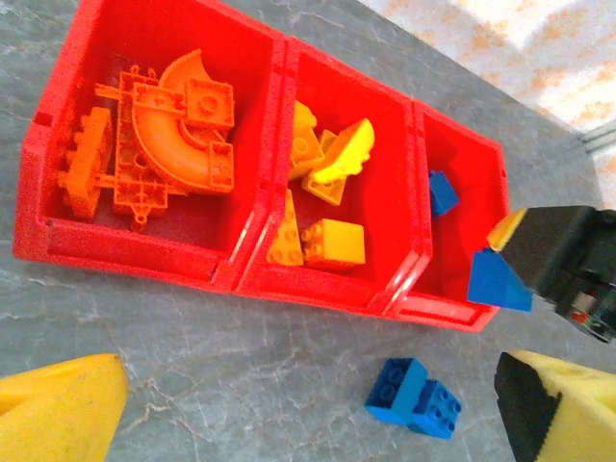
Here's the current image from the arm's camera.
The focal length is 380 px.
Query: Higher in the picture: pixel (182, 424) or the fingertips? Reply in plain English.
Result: The fingertips are higher in the picture.
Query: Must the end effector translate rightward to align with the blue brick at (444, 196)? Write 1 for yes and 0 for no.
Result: 1
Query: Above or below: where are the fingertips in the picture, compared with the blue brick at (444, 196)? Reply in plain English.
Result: In the picture, the fingertips are below the blue brick at (444, 196).
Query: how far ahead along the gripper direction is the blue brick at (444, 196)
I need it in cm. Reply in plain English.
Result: Approximately 28.8cm.
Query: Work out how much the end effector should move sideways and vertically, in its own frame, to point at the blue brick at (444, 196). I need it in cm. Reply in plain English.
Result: Move the gripper 13.5cm to the right and 6.1cm down.
